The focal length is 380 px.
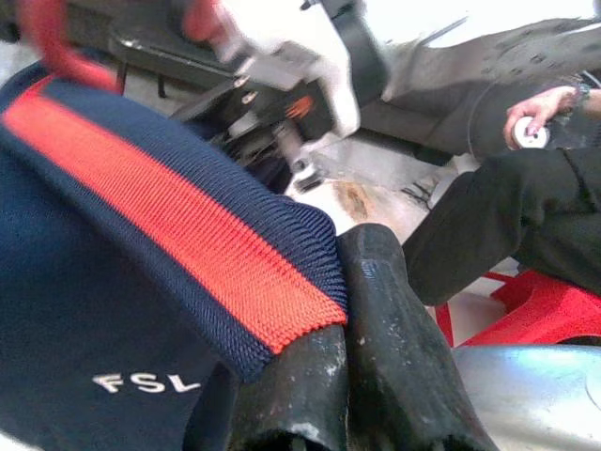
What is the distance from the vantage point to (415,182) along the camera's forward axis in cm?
124.6

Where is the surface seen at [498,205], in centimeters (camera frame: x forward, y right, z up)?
(63.8, 33.7, 3.6)

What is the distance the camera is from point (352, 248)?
0.077 metres

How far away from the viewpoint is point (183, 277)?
2.78 inches

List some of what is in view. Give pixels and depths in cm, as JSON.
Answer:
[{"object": "seated person", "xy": [526, 215], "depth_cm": 62.3}]

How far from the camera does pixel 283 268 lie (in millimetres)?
67

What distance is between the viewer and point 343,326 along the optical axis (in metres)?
0.067

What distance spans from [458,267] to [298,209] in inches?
26.65

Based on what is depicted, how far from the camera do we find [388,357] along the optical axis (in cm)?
5.9

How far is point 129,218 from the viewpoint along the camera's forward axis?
7.9 centimetres

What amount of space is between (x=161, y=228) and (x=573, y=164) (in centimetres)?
72.9

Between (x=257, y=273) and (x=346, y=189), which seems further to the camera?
(x=346, y=189)

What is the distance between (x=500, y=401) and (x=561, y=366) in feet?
0.165

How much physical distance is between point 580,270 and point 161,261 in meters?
0.776

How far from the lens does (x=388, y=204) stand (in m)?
1.143

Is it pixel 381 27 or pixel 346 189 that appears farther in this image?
pixel 346 189

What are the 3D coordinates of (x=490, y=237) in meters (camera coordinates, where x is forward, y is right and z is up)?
(0.651, 0.331, -0.019)

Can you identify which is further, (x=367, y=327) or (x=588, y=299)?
(x=588, y=299)
